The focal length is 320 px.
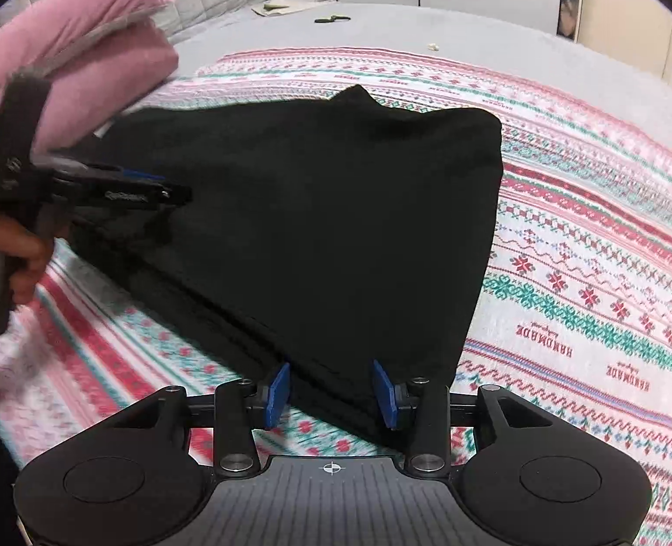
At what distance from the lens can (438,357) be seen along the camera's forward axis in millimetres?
166

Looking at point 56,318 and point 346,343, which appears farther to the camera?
point 56,318

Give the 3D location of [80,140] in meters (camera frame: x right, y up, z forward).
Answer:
(-0.458, 0.248, 0.419)

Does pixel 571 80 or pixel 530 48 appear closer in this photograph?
pixel 571 80

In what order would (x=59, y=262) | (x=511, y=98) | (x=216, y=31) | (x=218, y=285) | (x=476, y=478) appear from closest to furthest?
1. (x=476, y=478)
2. (x=218, y=285)
3. (x=59, y=262)
4. (x=511, y=98)
5. (x=216, y=31)

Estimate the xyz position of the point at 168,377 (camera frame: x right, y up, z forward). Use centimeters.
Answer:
(-11.3, -6.8, 19.1)

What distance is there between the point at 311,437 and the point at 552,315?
17.6cm

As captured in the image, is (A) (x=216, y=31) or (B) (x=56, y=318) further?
(A) (x=216, y=31)

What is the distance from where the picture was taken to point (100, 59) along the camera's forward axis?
1.239 ft

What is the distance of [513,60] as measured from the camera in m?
0.52

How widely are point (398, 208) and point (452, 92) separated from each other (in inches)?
11.77

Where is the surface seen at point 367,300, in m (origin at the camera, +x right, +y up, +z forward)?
(0.017, -0.015, 0.177)

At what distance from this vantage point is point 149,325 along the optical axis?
21.6 centimetres

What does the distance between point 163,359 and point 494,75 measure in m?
0.61

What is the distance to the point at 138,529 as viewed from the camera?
3.2 centimetres

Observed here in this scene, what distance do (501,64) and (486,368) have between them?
0.62 meters

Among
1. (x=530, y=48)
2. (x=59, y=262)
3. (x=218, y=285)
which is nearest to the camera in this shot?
(x=218, y=285)

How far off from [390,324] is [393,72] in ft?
1.51

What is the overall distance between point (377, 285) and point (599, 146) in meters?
0.38

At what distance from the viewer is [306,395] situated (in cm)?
15.8

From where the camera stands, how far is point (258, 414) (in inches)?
3.35

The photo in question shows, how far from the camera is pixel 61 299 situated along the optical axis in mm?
241

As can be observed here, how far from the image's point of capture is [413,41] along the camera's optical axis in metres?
0.60
